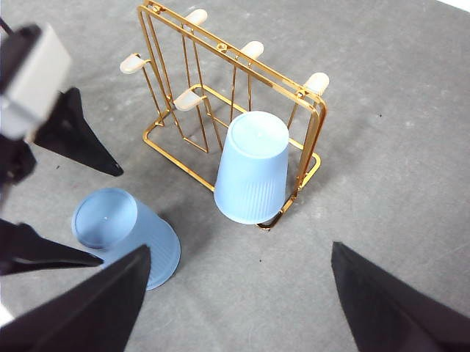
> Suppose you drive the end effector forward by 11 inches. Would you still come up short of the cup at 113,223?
No
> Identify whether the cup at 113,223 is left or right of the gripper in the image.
left
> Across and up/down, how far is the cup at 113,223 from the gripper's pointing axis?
4.0 inches to the left, then 2.4 inches down
